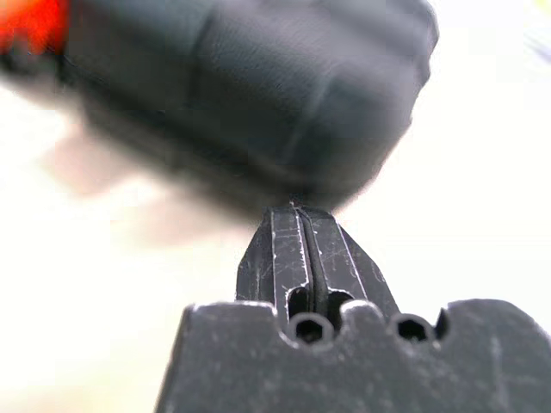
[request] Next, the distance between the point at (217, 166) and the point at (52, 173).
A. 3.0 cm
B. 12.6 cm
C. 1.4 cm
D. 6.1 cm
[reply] D. 6.1 cm
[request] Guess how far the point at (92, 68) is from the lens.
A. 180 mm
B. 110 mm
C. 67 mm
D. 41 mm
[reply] B. 110 mm
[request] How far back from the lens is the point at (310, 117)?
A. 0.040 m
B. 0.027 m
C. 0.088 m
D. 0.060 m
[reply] C. 0.088 m
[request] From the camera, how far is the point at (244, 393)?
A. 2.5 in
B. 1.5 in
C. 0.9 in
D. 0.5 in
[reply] B. 1.5 in
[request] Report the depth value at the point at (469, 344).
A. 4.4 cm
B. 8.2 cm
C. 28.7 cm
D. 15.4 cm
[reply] A. 4.4 cm
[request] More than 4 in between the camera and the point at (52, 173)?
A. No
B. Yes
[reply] B. Yes
